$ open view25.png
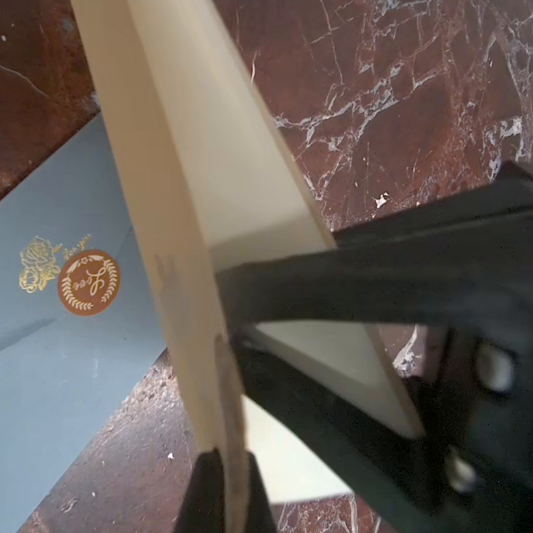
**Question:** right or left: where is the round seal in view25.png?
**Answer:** left

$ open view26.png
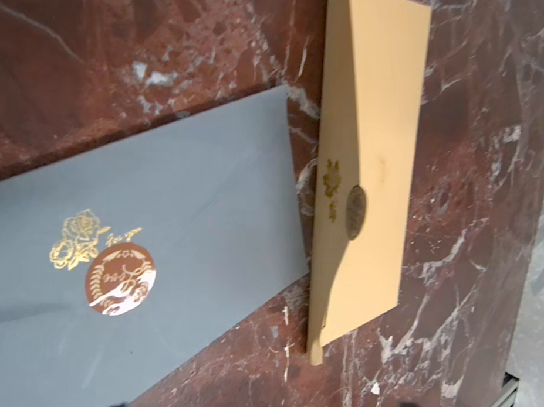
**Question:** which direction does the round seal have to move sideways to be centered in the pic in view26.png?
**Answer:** right

